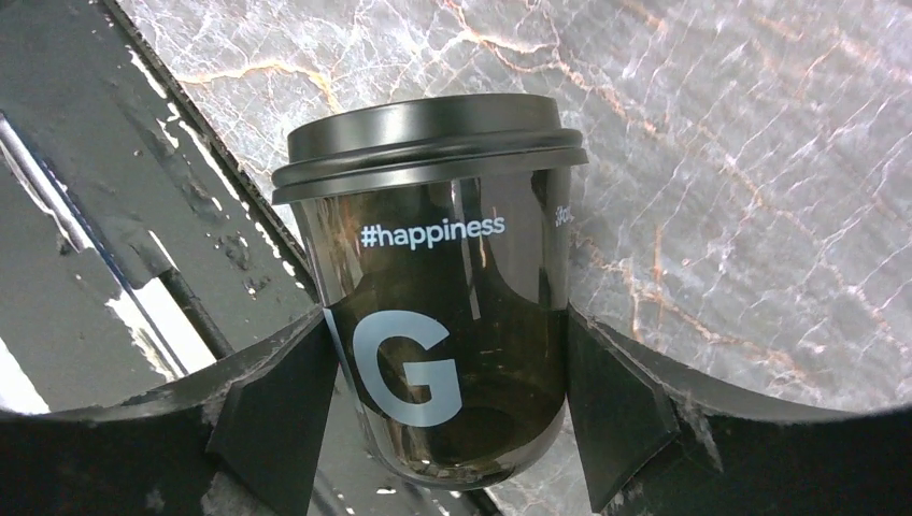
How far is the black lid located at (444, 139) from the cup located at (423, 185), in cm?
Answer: 1.0 centimetres
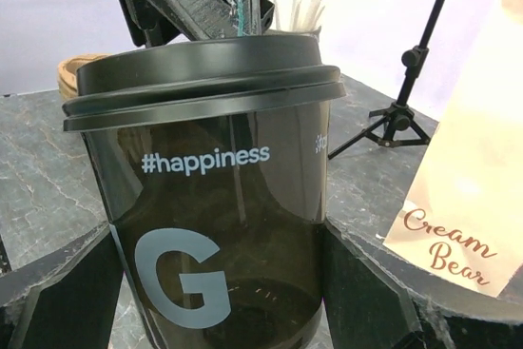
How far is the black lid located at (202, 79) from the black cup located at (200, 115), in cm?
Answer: 0.9 centimetres
